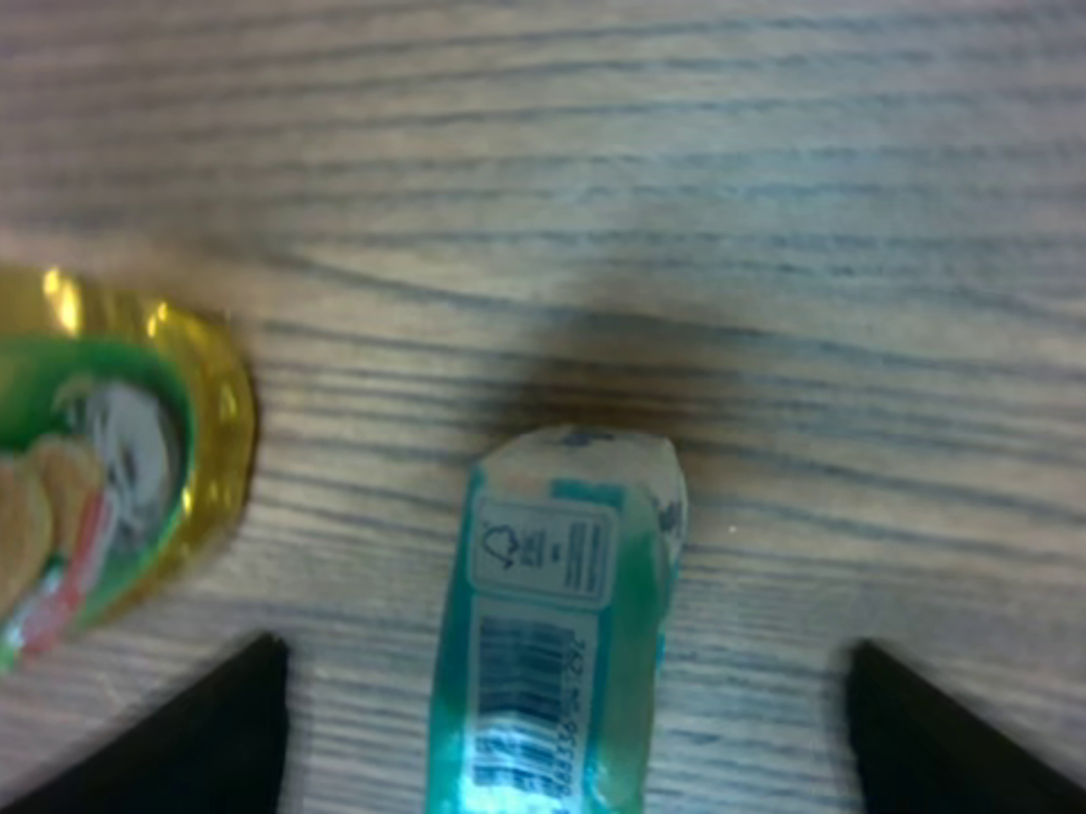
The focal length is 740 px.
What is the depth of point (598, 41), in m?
0.14
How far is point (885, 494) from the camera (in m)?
0.14
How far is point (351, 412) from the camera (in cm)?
14.5
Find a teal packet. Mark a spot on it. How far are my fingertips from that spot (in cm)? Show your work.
Where the fingertips would meet: pixel (584, 672), depth ~ 9.5 cm
Teal packet: pixel (575, 512), depth ~ 8.7 cm
Forward = object depth - fingertip depth = 8.7 - 9.5 = -0.8 cm
Right of the fingertips ~ -0.1 cm
Down from the fingertips ~ -2.2 cm
Straight-line distance = sqrt(forward**2 + right**2 + down**2) = sqrt((-0.8)**2 + (-0.1)**2 + (-2.2)**2) = 2.3 cm
